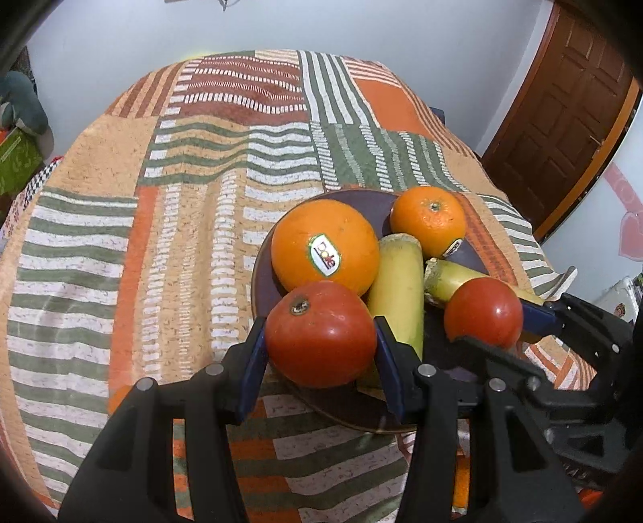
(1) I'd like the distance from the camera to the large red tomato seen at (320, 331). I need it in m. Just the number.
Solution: 0.089
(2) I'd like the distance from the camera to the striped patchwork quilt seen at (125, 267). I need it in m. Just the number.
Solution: 0.159
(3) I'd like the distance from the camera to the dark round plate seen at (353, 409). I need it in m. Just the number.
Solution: 0.122
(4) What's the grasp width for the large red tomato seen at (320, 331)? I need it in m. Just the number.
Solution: 0.045
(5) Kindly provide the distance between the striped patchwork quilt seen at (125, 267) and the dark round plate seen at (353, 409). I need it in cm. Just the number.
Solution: 20.2
